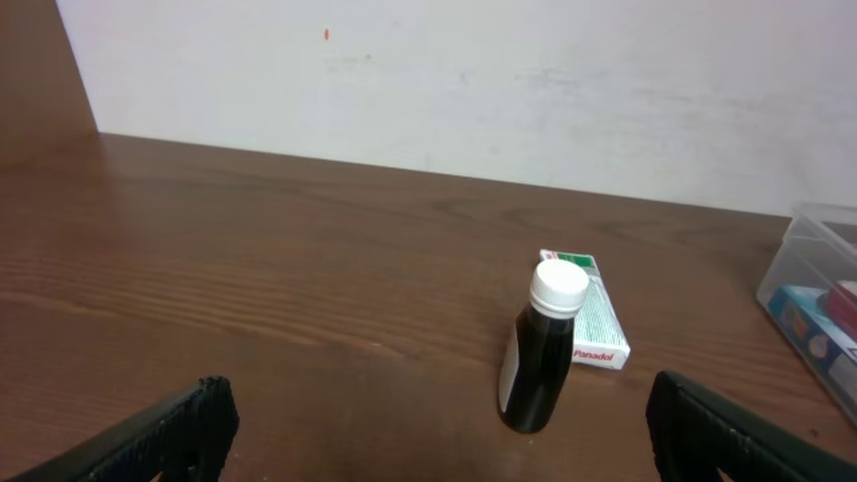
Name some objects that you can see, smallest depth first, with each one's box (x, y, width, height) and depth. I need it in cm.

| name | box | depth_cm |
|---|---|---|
| black bottle white cap | [530, 258, 59, 61] | 22.9 |
| blue box | [769, 285, 88, 139] | 33.2 |
| clear plastic container | [757, 204, 100, 108] | 35.4 |

